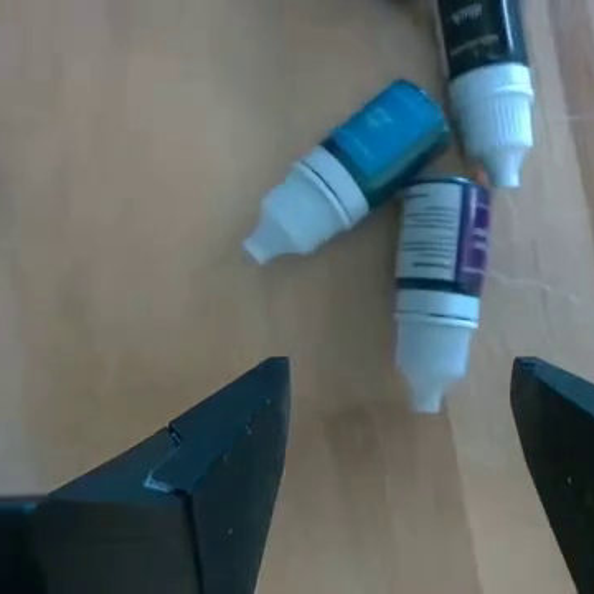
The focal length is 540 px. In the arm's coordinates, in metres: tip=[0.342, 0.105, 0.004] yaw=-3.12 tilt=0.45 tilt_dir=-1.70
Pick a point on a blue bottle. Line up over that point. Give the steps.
Blue bottle: at (344, 165)
Where the gripper would land: (414, 386)
Gap right in the image ~ -0.016 m
Gap up in the image ~ 0.044 m
Image right, in the arm's axes = (cos(yaw), sin(yaw)) = (cos(-3.12), sin(-3.12)) = (-1.000, -0.022)
Image up, in the arm's axes = (-sin(yaw), cos(yaw)) = (0.022, -1.000)
Move = gap right * image right + gap up * image up = -0.016 * (-1.000, -0.022) + 0.044 * (0.022, -1.000) = (0.017, -0.044) m
Target = tip + move = (0.342, 0.105) + (0.017, -0.044) = (0.359, 0.061) m
Length of the move = sqrt(0.017**2 + (-0.044)**2) = 0.047 m
Already lined up (within 0.02 m)? 0.047 >= 0.02, so no
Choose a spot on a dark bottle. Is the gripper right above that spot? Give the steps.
Dark bottle: at (477, 48)
Where the gripper would land: (414, 386)
Gap right in the image ~ 0.013 m
Gap up in the image ~ 0.071 m
Image right, in the arm's axes = (cos(yaw), sin(yaw)) = (cos(-3.12), sin(-3.12)) = (-1.000, -0.022)
Image up, in the arm's axes = (-sin(yaw), cos(yaw)) = (0.022, -1.000)
Move = gap right * image right + gap up * image up = 0.013 * (-1.000, -0.022) + 0.071 * (0.022, -1.000) = (-0.011, -0.071) m
Target = tip + move = (0.342, 0.105) + (-0.011, -0.071) = (0.331, 0.034) m
Length of the move = sqrt((-0.011)**2 + (-0.071)**2) = 0.072 m
Lined up (within 0.02 m)? 0.072 >= 0.02, so no
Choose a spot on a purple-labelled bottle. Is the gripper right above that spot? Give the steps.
Purple-labelled bottle: at (434, 282)
Where the gripper would land: (414, 386)
Gap right in the image ~ 0.003 m
Gap up in the image ~ 0.021 m
Image right, in the arm's axes = (cos(yaw), sin(yaw)) = (cos(-3.12), sin(-3.12)) = (-1.000, -0.022)
Image up, in the arm's axes = (-sin(yaw), cos(yaw)) = (0.022, -1.000)
Move = gap right * image right + gap up * image up = 0.003 * (-1.000, -0.022) + 0.021 * (0.022, -1.000) = (-0.003, -0.021) m
Target = tip + move = (0.342, 0.105) + (-0.003, -0.021) = (0.339, 0.084) m
Length of the move = sqrt((-0.003)**2 + (-0.021)**2) = 0.021 m
Lined up (within 0.02 m)? 0.021 >= 0.02, so no
